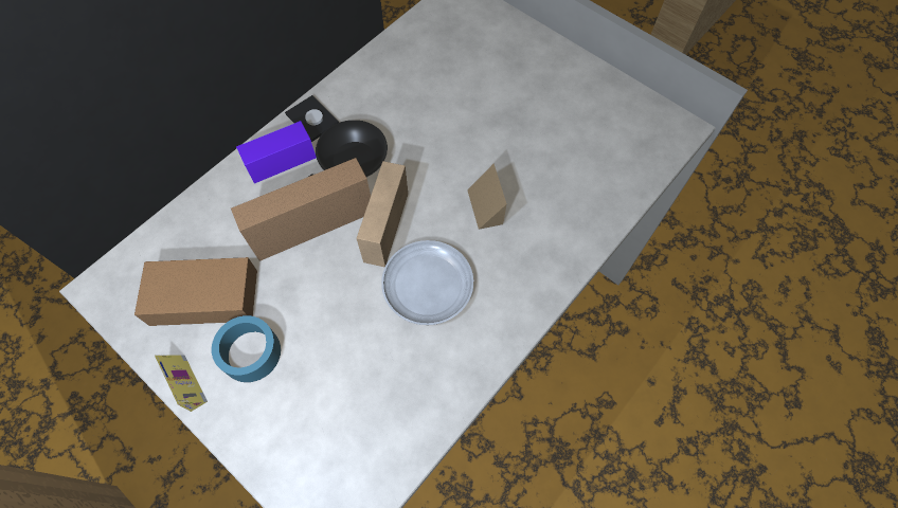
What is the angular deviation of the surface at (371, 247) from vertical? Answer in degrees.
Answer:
1
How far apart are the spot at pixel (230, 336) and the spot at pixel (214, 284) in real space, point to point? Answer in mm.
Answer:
92
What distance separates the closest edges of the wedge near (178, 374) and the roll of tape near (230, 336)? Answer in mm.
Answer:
45
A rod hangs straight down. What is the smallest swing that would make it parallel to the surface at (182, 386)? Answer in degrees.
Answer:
29
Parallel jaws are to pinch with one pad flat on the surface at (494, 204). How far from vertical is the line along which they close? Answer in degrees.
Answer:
58
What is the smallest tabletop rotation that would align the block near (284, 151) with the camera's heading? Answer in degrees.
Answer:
62
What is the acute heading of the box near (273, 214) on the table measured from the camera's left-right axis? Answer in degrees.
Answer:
27
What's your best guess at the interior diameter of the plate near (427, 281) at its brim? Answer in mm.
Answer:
155
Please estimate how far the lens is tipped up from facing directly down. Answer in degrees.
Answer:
26
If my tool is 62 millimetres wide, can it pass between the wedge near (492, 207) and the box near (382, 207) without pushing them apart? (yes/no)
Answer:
Yes.
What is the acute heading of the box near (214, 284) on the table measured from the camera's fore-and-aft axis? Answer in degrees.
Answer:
87
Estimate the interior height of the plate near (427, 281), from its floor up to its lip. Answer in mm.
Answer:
14
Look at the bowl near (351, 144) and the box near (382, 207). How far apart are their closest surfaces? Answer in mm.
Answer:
30
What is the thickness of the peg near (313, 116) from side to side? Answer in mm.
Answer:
35
